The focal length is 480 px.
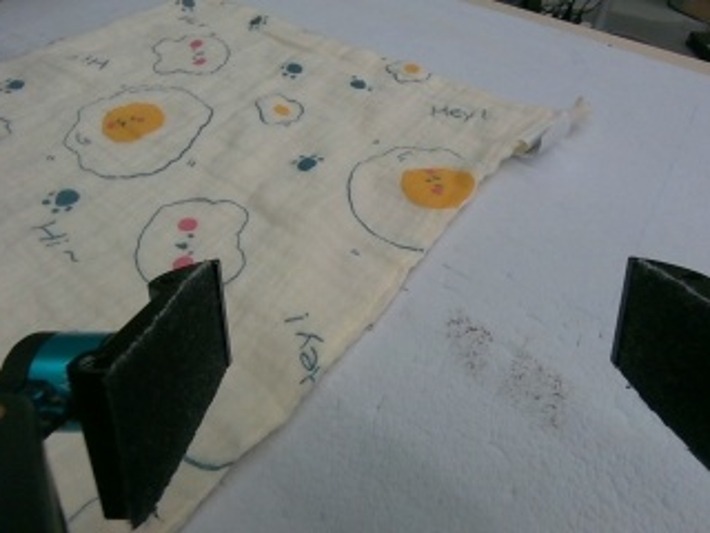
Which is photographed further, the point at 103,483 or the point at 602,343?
the point at 602,343

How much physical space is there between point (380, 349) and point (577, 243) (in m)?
0.11

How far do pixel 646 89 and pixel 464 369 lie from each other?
9.91 inches

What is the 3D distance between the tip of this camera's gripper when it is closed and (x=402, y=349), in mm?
69

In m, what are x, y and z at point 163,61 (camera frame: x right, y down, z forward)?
(-0.125, -0.134, 0.317)

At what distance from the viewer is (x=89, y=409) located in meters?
0.06

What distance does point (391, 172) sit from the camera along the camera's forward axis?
0.24 metres

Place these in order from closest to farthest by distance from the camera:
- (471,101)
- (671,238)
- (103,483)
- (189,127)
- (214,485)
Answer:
(103,483)
(214,485)
(671,238)
(189,127)
(471,101)

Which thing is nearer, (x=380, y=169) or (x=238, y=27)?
(x=380, y=169)

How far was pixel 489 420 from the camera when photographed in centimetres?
15.9

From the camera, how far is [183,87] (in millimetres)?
295

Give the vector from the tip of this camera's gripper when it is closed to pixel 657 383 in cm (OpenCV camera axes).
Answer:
(4.1, 1.4, -2.9)

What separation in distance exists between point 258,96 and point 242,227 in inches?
4.42

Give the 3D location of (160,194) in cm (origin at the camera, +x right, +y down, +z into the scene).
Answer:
(-9.1, -3.4, 23.0)

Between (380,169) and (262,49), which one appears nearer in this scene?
(380,169)

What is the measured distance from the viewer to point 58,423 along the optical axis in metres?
0.07

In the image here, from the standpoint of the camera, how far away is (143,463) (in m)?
0.07

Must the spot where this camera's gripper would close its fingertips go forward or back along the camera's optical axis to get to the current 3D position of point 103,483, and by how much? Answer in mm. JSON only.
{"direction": "back", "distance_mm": 47}

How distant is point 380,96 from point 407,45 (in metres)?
0.07

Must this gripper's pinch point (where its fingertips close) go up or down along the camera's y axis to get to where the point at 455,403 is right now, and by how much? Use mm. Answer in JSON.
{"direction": "down", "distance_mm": 40}

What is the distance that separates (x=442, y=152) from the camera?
0.842ft

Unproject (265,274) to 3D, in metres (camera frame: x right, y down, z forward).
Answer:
(-0.036, 0.003, 0.198)

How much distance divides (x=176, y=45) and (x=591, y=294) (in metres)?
0.31

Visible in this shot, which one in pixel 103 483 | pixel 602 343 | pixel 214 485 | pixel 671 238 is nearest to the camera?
pixel 103 483

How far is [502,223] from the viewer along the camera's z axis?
22.1cm

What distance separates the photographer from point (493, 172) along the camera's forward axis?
0.25 metres

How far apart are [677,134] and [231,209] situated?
10.01 inches
